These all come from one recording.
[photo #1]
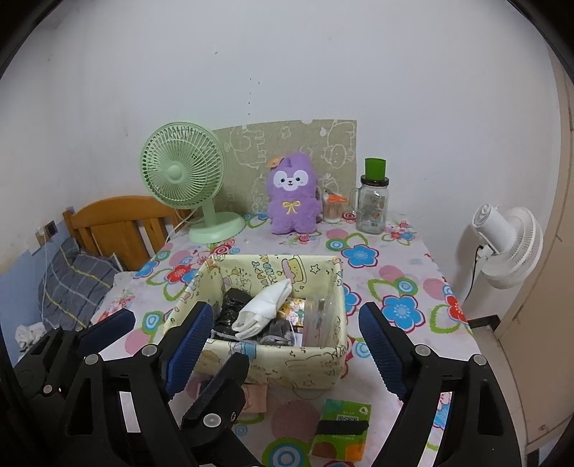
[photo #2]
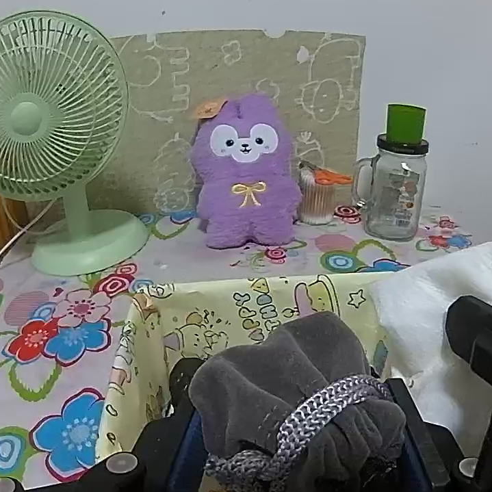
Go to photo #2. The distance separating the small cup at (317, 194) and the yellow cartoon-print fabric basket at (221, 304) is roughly 0.340 meters.
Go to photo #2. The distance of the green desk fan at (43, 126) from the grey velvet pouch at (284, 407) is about 0.405 meters.
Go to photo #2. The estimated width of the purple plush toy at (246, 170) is 0.129 meters.
